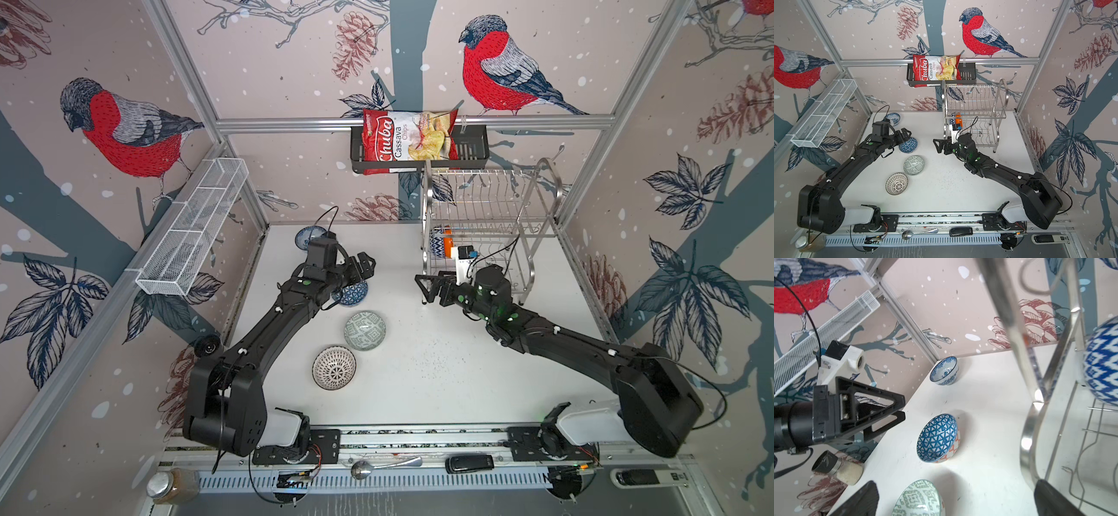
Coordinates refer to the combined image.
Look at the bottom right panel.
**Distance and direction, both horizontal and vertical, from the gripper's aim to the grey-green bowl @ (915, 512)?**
left 82 millimetres / down 258 millimetres

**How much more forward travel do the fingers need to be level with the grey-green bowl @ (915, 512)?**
about 130 millimetres

